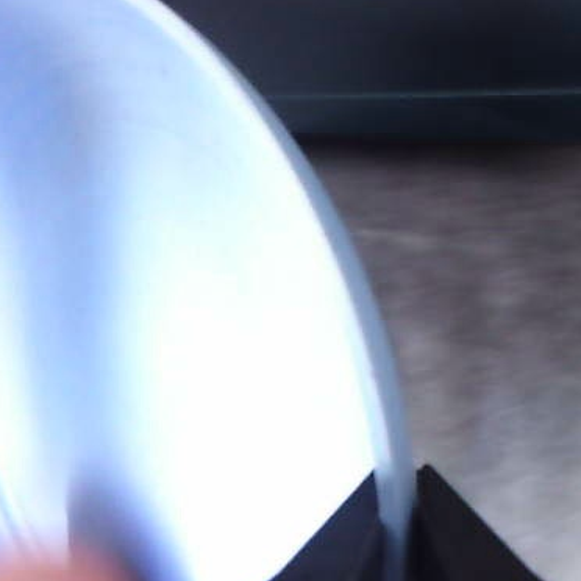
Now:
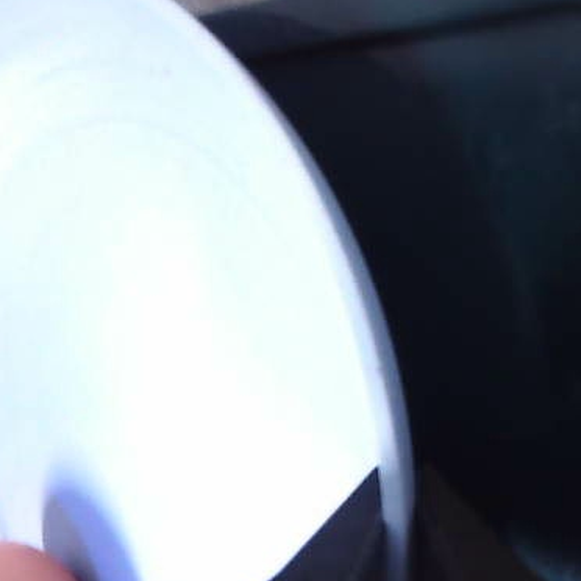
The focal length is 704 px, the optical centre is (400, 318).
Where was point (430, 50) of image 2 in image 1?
out of view
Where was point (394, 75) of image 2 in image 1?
out of view
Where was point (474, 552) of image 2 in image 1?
on the gripper
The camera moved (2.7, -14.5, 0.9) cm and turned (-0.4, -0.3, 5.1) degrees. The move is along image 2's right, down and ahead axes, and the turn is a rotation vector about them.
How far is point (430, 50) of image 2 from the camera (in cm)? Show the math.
Match in image 1: out of view, so can't triangulate
Depth by eye ≈ 11.3 cm
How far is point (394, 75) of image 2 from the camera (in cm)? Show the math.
Match in image 1: out of view, so can't triangulate
Depth by eye ≈ 11.7 cm
